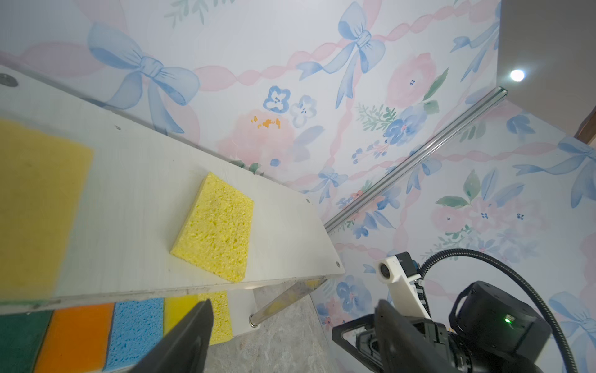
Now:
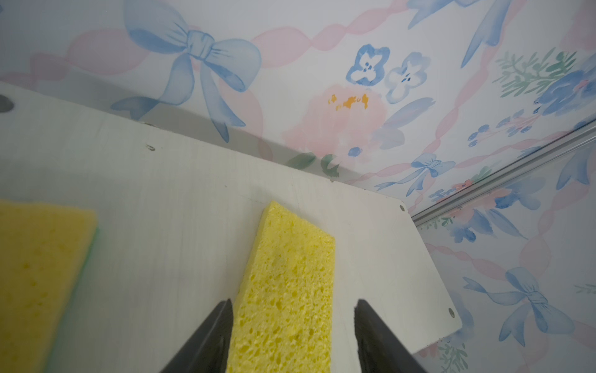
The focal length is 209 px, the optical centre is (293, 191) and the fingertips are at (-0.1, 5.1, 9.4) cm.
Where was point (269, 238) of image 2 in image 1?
[208, 190]
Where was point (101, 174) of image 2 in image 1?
[85, 136]
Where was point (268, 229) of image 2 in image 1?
[207, 186]
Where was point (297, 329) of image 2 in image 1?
[226, 237]
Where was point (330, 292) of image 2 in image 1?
[249, 226]
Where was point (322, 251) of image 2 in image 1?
[244, 205]
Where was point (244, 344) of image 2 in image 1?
[193, 234]
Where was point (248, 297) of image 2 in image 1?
[195, 214]
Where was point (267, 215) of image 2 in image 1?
[206, 179]
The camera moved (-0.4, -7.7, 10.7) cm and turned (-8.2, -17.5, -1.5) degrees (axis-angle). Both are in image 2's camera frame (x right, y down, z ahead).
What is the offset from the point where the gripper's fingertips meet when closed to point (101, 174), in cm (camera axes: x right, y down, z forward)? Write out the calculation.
Match in image 1: (85, 136)
Lens distortion: small
Corrected for the turn = (85, 136) rotated by (8.2, 17.5, 1.5) degrees = (181, 114)
Disparity in x = 181 - 101 = 80 px
Pixels from centre = 181 - 293 = -112 px
Depth = (focal length * move right - pixels from centre * move ahead) / disparity = (209 * (-0.4) - (-112) * 10.7) / 80 = (-83.6 - (-1198.4)) / 80 = 1114.8 / 80 = 13.9 cm
Right of the camera = (x - centre x) * depth / focal length = (101 - 293) * 13.9 / 209 = -12.8 cm
Down from the camera = (y - centre y) * depth / focal length = (174 - 191) * 13.9 / 209 = -1.1 cm
Offset = (right, down, depth) - fingertips = (-12.8, -1.1, 13.9) - (-0.1, 5.1, 9.4) = (-12.7, -6.2, 4.5) cm
Between the fingers? no
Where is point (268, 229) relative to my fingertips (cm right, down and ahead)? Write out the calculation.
Match in image 1: (207, 186)
Lens distortion: small
Corrected for the turn = (207, 186) rotated by (8.2, 17.5, 1.5) degrees = (275, 156)
Disparity in y = 156 - 229 = -73 px
Pixels from centre = 156 - 191 = -35 px
Depth = (focal length * move down - pixels from centre * move ahead) / disparity = (209 * (-7.7) - (-35) * 10.7) / (-73) = (-1609.3 - (-374.5)) / (-73) = -1234.8 / (-73) = 16.9 cm
Right of the camera: about -2.0 cm
Down from the camera: about 2.9 cm
Offset = (right, down, depth) - fingertips = (-2.0, 2.9, 16.9) - (-0.1, 5.1, 9.4) = (-1.9, -2.2, 7.5) cm
Between the fingers? no
